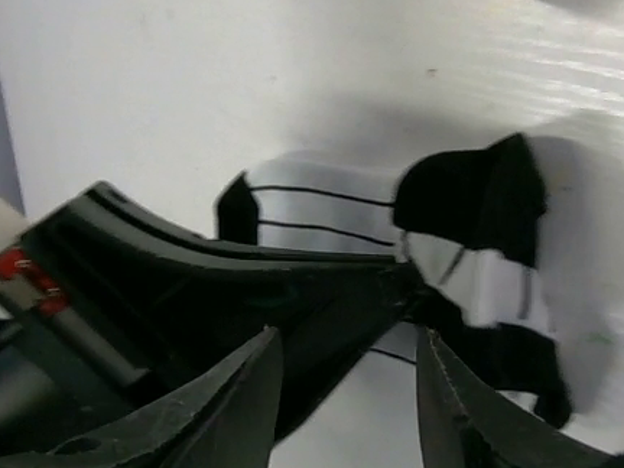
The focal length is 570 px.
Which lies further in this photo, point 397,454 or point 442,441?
point 397,454

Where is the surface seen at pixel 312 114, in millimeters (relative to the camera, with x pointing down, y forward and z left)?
(-50, 246, -1)

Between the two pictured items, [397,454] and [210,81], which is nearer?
[397,454]

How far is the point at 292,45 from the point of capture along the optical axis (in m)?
0.246

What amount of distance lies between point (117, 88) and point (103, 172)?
77mm

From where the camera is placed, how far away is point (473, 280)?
0.186 meters

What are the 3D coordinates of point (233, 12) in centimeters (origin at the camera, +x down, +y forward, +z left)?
(-10.1, 27.2, 3.6)

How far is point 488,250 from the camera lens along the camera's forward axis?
6.91 inches

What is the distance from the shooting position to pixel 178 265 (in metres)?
0.173

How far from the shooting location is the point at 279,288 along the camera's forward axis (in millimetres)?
192

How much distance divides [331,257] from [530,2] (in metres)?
0.103

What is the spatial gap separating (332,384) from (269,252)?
52 mm

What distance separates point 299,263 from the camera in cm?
19.6

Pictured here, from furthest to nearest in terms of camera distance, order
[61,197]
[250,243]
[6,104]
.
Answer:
[6,104] > [61,197] > [250,243]

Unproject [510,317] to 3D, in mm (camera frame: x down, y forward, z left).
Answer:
(27, 180, -65)

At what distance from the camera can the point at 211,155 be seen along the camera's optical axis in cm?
31.6

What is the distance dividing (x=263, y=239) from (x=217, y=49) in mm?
95

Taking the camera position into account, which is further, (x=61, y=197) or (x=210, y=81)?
(x=61, y=197)

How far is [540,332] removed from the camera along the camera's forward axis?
0.180 metres

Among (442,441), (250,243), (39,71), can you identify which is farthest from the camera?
(39,71)

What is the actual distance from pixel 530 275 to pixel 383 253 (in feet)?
0.223

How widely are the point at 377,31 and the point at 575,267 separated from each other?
0.359ft

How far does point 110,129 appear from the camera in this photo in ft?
1.338
